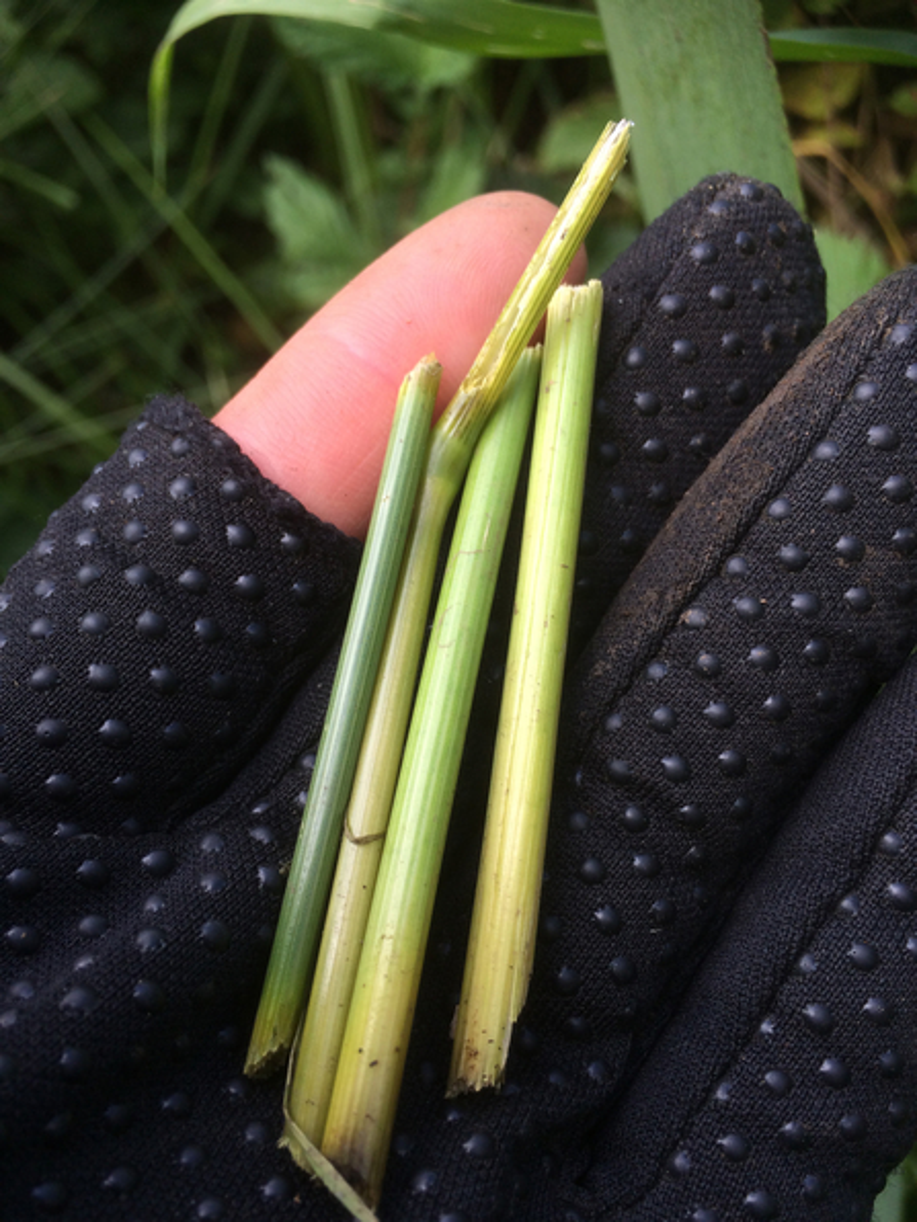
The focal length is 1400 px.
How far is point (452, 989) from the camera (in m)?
0.145
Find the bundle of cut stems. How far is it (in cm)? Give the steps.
Location: (411, 614)
Endpoints: (247, 1065), (624, 121)
Apparent span = √((624 - 247)² + (1065 - 121)²) = 1016 px
Real span ≈ 10.4 cm
Depth = focal length · real span / apparent span = 1400 · 10.4 / 1016 = 14.3 cm
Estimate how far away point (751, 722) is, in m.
0.145
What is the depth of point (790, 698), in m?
0.145
